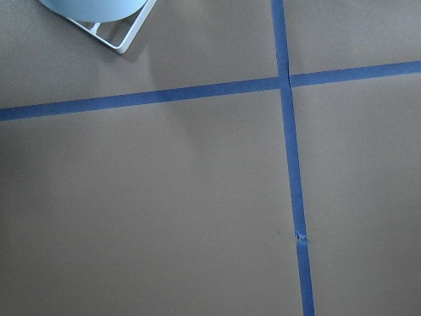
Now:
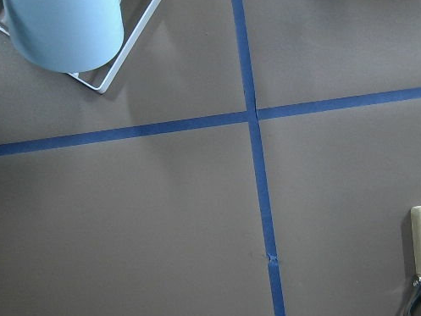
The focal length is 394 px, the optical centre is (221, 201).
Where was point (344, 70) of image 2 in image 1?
[386, 34]
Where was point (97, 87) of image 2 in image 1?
[117, 46]
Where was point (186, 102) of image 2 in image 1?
[213, 65]
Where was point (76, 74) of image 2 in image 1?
[94, 31]
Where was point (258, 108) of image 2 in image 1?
[291, 74]
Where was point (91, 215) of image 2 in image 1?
[108, 187]
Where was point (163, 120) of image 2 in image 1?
[188, 85]
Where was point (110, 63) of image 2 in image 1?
[131, 20]
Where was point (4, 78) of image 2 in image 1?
[14, 34]
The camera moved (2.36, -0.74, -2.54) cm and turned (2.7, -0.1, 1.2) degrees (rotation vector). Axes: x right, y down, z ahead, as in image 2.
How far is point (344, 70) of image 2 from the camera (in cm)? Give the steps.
Match in image 1: (386, 34)
Lens distortion: small
Corrected for the turn = (386, 34) rotated by (-2.7, 0.1, -1.2) degrees = (380, 52)
Disparity in x = 380 − 344 = 36 px
Pixels from centre = 380 − 221 = 159 px
Depth = (focal length × move right − pixels from centre × move ahead) ÷ disparity = (394 × 2.36 − 159 × (-2.54)) ÷ 36 = (929.84 − (-403.86)) ÷ 36 = 1333.7 ÷ 36 = 37.0 cm
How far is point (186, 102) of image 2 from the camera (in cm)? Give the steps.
Match in image 1: (213, 65)
Lens distortion: small
Corrected for the turn = (213, 65) rotated by (-2.7, 0.1, -1.2) degrees = (211, 86)
Disparity in x = 211 − 186 = 25 px
Pixels from centre = 211 − 221 = -10 px
Depth = (focal length × move right − pixels from centre × move ahead) ÷ disparity = (394 × 2.36 − (-10) × (-2.54)) ÷ 25 = (929.84 − 25.4) ÷ 25 = 904.44 ÷ 25 = 36.2 cm
